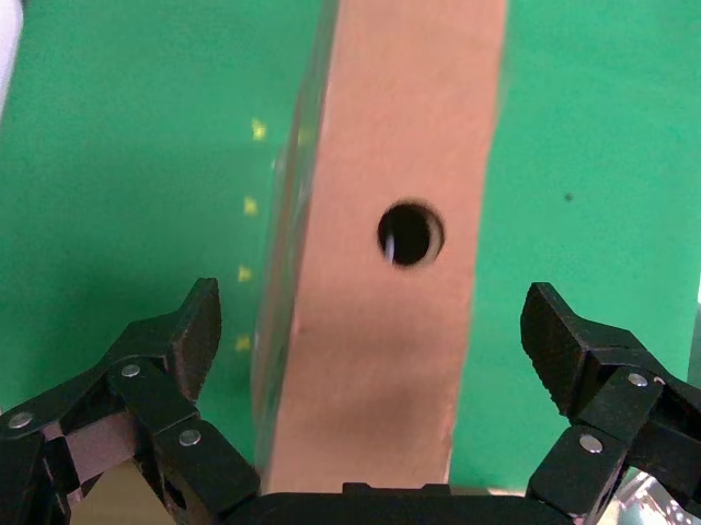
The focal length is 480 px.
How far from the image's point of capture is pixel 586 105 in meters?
0.415

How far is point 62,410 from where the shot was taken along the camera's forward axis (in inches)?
3.55

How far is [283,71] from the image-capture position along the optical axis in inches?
14.40

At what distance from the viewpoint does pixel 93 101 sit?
346 millimetres

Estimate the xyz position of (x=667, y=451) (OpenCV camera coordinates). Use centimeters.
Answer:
(6.4, 3.8, 9.6)

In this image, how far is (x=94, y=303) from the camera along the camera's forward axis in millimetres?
340

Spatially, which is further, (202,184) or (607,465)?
(202,184)

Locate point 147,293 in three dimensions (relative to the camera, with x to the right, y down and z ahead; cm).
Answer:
(-14.8, 2.3, 34.5)

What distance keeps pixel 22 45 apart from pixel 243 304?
24.6cm

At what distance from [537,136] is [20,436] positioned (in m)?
0.415

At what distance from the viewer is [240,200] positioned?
0.357m

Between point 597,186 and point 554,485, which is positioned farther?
point 597,186

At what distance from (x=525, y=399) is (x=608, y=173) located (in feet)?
0.682

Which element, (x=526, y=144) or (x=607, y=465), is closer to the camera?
(x=607, y=465)

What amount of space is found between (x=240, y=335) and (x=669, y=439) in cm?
29.8

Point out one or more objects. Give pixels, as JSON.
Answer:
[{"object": "box", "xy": [392, 143]}]

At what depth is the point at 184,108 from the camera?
354mm

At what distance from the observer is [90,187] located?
343 millimetres
